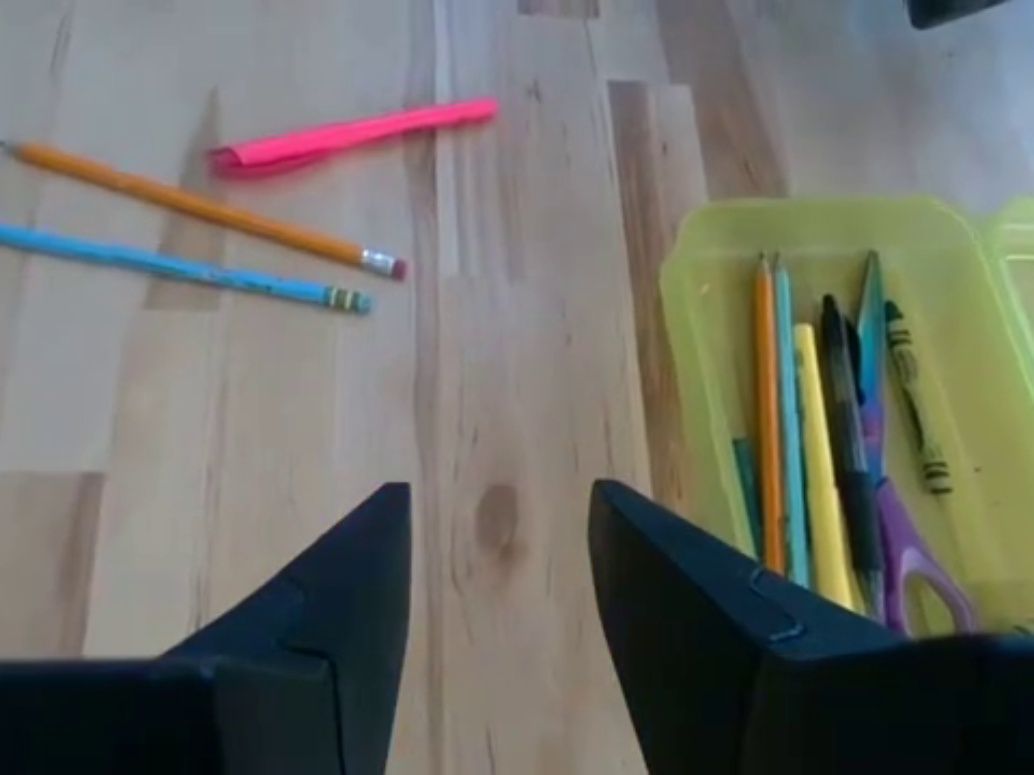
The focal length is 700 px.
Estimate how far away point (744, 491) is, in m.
0.284
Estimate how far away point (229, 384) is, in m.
0.287
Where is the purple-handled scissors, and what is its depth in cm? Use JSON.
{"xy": [907, 558], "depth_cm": 27.6}
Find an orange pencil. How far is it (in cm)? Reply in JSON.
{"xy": [37, 153], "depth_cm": 30.8}
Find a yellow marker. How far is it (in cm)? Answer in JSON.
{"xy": [821, 526], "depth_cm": 27.1}
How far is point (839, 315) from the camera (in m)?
0.313
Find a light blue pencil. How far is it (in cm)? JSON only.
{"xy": [123, 257], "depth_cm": 29.7}
